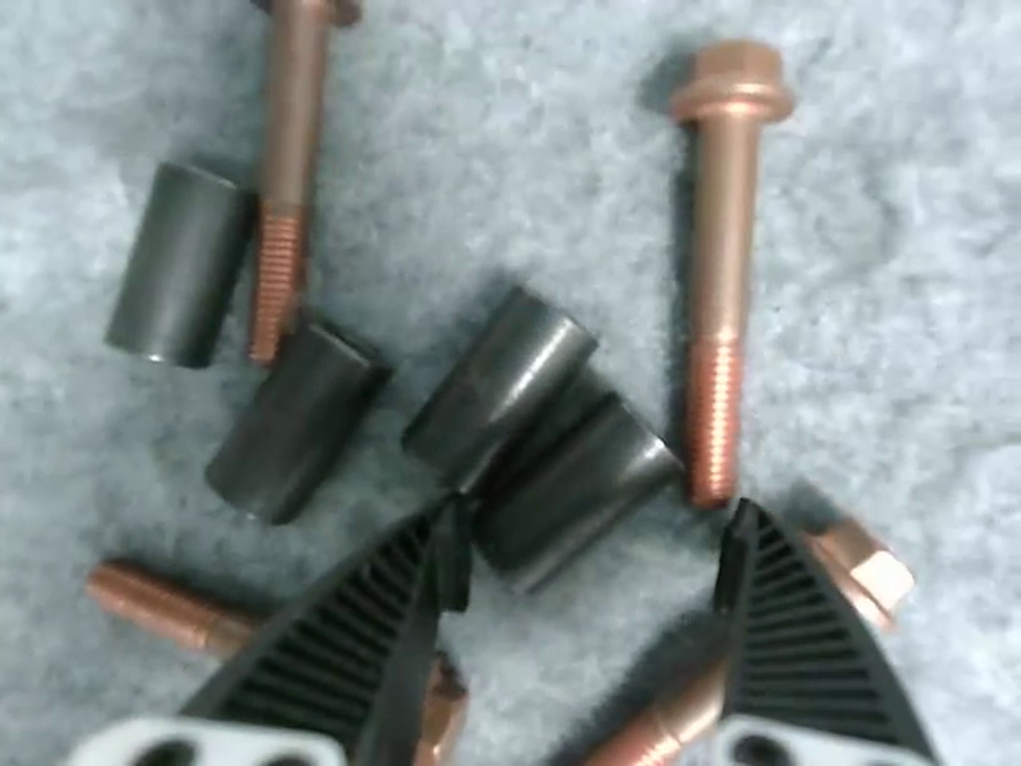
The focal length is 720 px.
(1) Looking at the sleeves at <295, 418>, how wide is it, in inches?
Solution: I'd put it at 0.7 in.
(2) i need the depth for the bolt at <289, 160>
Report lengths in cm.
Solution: I'd estimate 12.5 cm.
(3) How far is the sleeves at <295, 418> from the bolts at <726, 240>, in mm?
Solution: 75 mm or so.
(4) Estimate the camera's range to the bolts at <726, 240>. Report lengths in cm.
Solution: The bolts at <726, 240> sits about 11.5 cm away.
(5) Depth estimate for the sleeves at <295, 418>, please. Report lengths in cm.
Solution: Approximately 11.7 cm.
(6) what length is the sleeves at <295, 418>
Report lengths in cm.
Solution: It measures roughly 3.2 cm.
